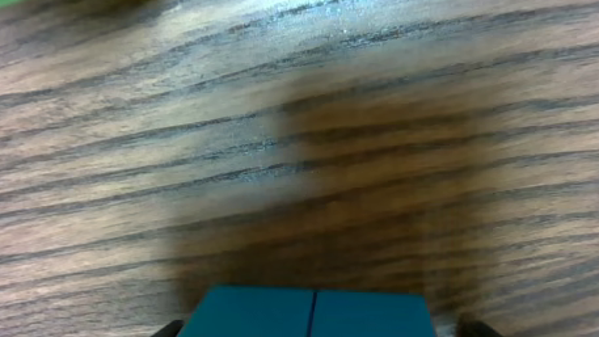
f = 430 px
Question: what is distance of the surface at [371, 290] to the camera
Give it in cm. Number only.
Answer: 9.7

Question: I want to know how far the surface at [371, 290] is from the surface at [362, 68]. Give it in cm. Number only.
Answer: 5.0

Question: What depth would a depth sensor at the camera report for the surface at [460, 287]? Give it in cm. Number only.
Answer: 9.4

Question: I want to know how far the surface at [362, 68] is from the camera. Give it in cm. Number only.
Answer: 8.8

Question: Compute the depth of the surface at [413, 220] in camera coordinates. Give it in cm. Number only.
Answer: 9.3

